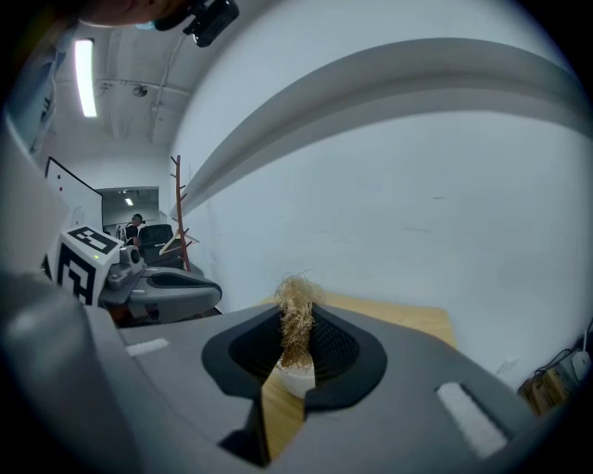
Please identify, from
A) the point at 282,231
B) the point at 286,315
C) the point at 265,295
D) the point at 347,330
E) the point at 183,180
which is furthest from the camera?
the point at 183,180

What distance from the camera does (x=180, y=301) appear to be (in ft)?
0.35

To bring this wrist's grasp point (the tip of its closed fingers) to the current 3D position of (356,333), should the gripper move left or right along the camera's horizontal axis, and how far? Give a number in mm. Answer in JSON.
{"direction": "right", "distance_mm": 37}

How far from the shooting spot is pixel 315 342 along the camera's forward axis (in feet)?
0.28

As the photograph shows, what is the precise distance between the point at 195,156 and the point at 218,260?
0.88 m

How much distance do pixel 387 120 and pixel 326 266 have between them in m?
0.54

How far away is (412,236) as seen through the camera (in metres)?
0.33

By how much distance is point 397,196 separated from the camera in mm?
345

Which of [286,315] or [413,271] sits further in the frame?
[413,271]

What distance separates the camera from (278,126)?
21.08 inches

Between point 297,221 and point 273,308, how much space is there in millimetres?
486

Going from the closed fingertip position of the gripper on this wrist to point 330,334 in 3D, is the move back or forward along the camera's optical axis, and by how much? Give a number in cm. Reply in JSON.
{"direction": "back", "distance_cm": 3.4}

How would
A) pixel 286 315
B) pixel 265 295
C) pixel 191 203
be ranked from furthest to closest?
pixel 191 203 → pixel 265 295 → pixel 286 315

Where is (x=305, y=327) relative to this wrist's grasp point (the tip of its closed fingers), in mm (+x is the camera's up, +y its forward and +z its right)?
(-15, -17, 12)

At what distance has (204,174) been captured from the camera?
909 millimetres

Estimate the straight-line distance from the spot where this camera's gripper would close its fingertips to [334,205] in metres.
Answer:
0.41

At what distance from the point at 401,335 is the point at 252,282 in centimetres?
90.2

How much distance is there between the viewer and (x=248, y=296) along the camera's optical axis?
2.979 ft

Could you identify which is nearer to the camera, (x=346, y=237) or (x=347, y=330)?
(x=347, y=330)

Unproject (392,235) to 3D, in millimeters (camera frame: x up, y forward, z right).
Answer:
(-7, 369, 280)

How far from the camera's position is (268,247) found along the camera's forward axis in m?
0.70

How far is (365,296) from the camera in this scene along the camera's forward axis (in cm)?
44.0

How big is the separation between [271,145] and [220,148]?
303 mm

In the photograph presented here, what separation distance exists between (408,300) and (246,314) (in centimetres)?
49.7

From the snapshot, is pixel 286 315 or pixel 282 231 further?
pixel 282 231

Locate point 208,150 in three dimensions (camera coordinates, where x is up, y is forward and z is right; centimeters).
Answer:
(49.4, 67.8, -52.9)

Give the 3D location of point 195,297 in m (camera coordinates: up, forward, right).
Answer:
(-0.068, 0.120, -0.108)
